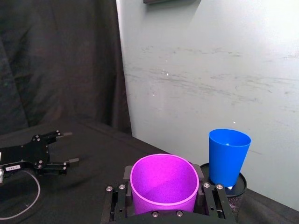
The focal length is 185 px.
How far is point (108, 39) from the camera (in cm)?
89.7
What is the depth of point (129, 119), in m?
1.028
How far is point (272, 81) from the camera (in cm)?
56.1
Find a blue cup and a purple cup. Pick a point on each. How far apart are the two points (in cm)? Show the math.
Blue cup: at (228, 156), depth ≈ 27.3 cm
Purple cup: at (163, 184), depth ≈ 16.9 cm
Gap in the image plane ≈ 10.5 cm
Depth gap = 27.3 - 16.9 = 10.4 cm
Total distance = √(gap in the image plane² + depth gap²) = √(10.5² + 10.4²) = 14.8 cm
